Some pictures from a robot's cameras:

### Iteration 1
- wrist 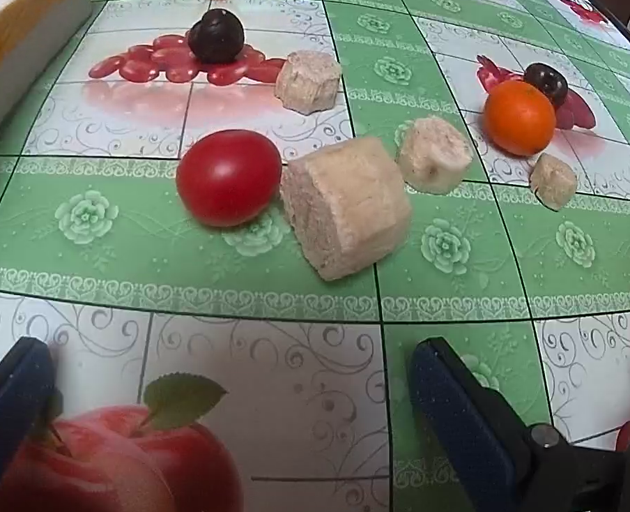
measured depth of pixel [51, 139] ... 0.14 m
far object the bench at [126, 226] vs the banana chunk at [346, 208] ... the bench
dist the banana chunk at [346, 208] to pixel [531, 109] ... 0.11 m
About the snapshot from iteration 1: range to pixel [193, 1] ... 0.21 m
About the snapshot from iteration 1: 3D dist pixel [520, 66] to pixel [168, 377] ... 0.26 m

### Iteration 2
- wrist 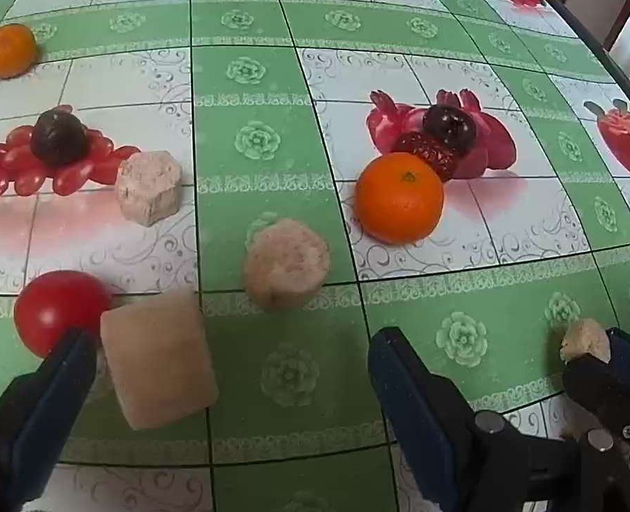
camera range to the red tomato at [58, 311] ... 0.11 m
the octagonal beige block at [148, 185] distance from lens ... 0.14 m
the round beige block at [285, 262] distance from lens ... 0.14 m

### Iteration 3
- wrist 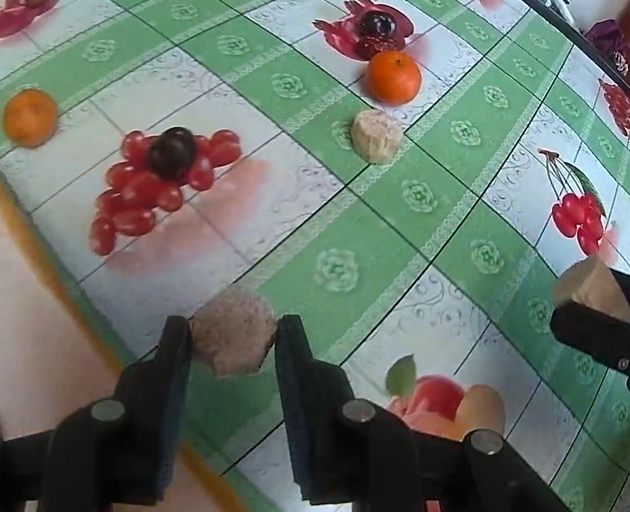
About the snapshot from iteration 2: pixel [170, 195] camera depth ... 0.15 m

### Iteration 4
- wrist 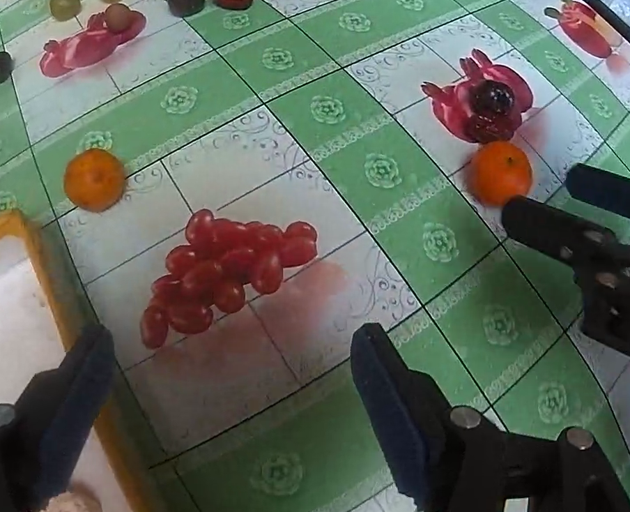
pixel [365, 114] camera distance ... 0.24 m
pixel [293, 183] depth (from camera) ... 0.22 m
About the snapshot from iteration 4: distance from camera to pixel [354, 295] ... 0.20 m
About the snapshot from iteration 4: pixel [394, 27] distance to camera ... 0.27 m
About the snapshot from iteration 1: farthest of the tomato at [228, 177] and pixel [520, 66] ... pixel [520, 66]
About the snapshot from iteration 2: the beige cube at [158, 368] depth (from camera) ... 0.10 m
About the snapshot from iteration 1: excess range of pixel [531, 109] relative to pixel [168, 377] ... 0.05 m
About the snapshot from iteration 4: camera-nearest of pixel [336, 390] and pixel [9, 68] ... pixel [336, 390]
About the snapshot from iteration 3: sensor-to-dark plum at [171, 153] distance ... 0.19 m
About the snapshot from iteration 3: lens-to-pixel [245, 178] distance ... 0.21 m
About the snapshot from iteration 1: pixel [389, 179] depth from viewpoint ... 0.12 m
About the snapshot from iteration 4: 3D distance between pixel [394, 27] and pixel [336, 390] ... 0.24 m
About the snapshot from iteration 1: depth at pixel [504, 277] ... 0.14 m
